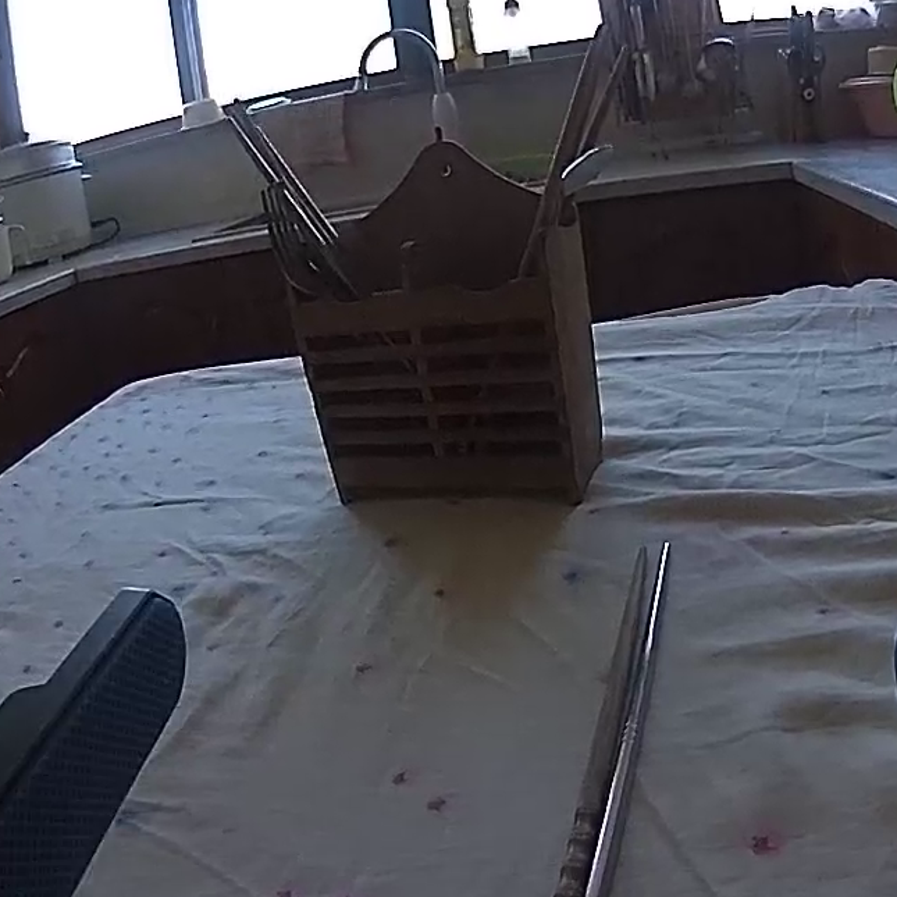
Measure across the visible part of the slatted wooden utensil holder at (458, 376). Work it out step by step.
Actual size ≈ 19.2 cm
Edges: (423, 150), (460, 495)
Apparent size = sqrt((460 - 423)^2 + (495 - 150)^2) = 347 px
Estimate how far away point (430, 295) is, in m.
0.420
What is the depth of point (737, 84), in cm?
172.5
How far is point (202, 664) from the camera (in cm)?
32.1
